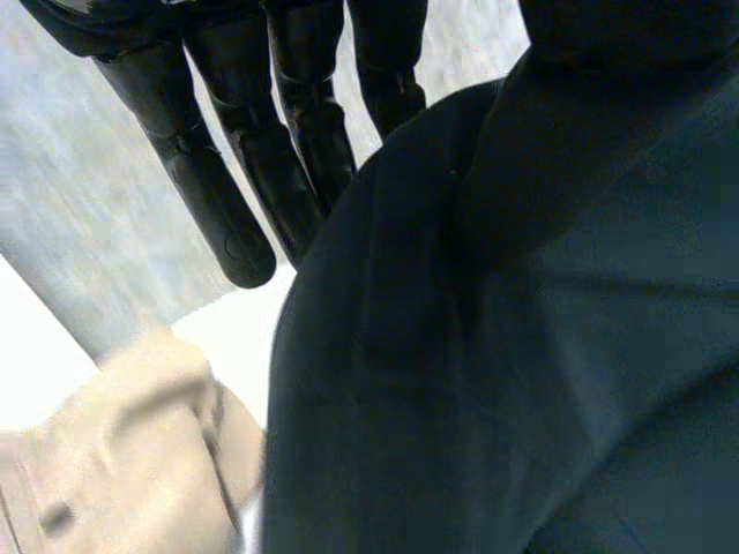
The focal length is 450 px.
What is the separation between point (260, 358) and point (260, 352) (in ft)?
0.049

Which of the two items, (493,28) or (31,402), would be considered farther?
(493,28)

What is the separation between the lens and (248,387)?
16.01 inches

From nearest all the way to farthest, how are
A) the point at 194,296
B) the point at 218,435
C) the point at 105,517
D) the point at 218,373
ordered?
the point at 105,517
the point at 218,435
the point at 218,373
the point at 194,296

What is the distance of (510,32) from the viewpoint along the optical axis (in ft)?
2.310

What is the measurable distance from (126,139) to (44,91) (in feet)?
0.338

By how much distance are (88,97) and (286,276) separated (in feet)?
1.128

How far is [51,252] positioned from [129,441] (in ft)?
1.515

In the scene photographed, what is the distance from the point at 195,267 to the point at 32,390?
25.2 centimetres

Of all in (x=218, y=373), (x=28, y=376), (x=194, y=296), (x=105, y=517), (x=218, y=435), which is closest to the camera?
(x=105, y=517)

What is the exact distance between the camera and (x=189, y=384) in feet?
1.230

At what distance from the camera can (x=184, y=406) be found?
33.3 centimetres

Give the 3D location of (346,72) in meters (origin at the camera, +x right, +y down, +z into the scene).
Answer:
(-0.034, -0.304, 0.656)

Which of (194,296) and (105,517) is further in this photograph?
(194,296)

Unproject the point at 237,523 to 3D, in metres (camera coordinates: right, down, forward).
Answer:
(-0.078, 0.142, 0.264)

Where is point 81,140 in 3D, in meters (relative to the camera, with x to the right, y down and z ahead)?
(-0.381, -0.186, 0.592)

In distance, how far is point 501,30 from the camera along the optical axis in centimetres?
69.9

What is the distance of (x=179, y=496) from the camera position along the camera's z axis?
0.236m

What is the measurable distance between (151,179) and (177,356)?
1.079 ft

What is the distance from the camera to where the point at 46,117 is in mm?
574

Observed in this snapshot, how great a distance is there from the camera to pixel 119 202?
62.6cm

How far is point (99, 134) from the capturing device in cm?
59.6

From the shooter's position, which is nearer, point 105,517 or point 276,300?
point 105,517
